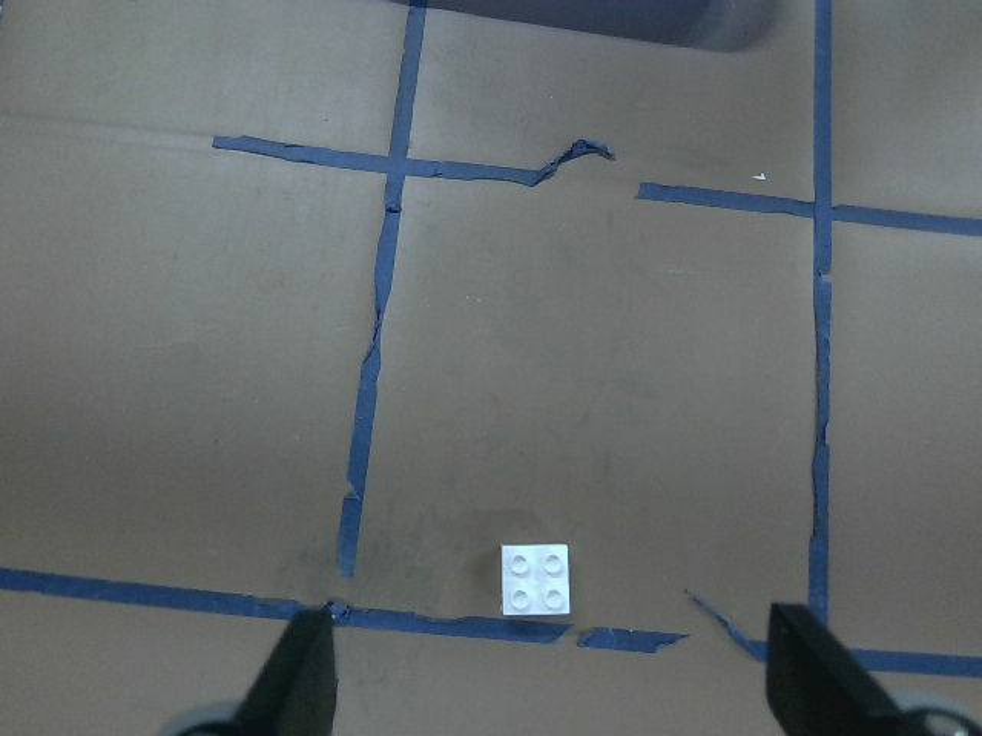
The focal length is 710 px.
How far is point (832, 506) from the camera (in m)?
0.368
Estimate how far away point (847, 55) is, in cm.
41.6
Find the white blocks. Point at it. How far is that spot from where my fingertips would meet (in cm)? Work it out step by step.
Where the fingertips would meet: pixel (546, 624), depth ≈ 16.0 cm
White blocks: pixel (539, 577), depth ≈ 33.7 cm
Ahead = object depth − fingertip depth = 33.7 − 16.0 = 17.7 cm
Right of the fingertips ≈ 1.0 cm
Down from the fingertips ≈ 4.1 cm
Distance = √(ahead² + right² + down²) = √(17.7² + 1.0² + 4.1²) = 18.2 cm
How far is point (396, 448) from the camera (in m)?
0.365
